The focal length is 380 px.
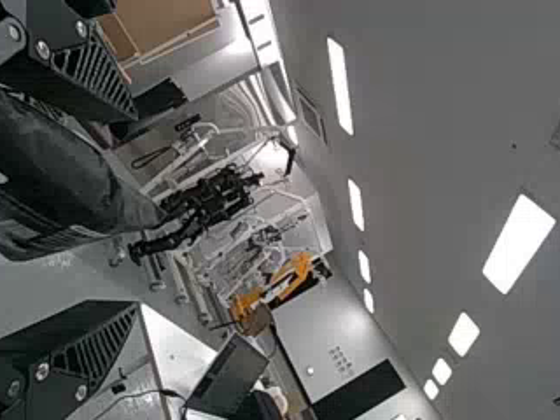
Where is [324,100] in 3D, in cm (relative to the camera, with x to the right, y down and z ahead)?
(58.8, -145.5, 505.7)

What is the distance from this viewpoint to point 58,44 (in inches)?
4.92

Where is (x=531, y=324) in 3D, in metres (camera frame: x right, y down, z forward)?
(2.150, 0.984, 3.292)

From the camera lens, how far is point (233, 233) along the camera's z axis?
5.416 meters

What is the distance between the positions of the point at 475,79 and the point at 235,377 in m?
2.301

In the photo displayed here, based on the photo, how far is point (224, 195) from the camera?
332.4cm

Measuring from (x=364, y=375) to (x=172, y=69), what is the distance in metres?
6.783

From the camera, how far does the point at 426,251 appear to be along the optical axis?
178.85 inches

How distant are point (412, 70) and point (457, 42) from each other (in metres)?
0.599

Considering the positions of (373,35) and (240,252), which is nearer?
(373,35)

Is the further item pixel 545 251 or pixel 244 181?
pixel 244 181

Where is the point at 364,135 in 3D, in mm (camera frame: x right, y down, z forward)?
(986, -869, 4456)

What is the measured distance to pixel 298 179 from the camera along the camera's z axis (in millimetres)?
7477

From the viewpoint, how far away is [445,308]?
4.899 m

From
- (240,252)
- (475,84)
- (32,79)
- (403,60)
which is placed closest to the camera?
(32,79)

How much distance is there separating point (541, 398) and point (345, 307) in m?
4.439

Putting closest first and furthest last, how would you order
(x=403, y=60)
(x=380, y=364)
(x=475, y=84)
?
(x=475, y=84), (x=403, y=60), (x=380, y=364)

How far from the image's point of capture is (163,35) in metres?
3.565

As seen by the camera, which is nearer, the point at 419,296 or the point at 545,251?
the point at 545,251

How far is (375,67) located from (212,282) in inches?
144.53

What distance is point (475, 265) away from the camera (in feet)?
12.014

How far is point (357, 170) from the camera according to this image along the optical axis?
5266mm

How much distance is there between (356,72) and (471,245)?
6.644 ft
